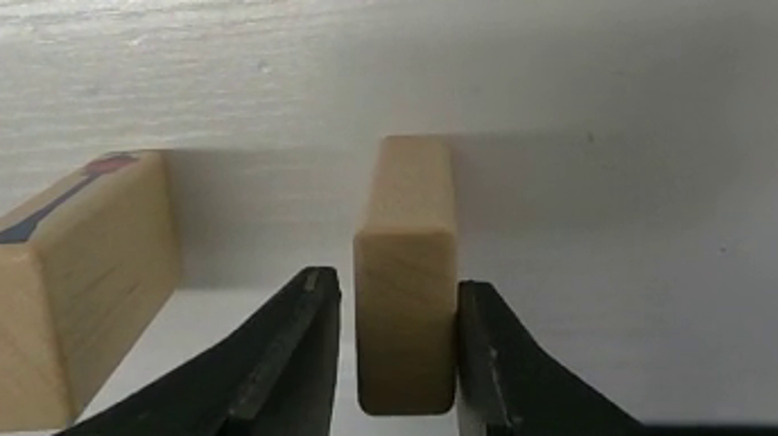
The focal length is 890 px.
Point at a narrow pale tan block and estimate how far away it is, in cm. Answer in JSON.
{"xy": [405, 247], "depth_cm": 12.5}
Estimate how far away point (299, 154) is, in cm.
18.2
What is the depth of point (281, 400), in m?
0.10
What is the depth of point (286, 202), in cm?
18.5
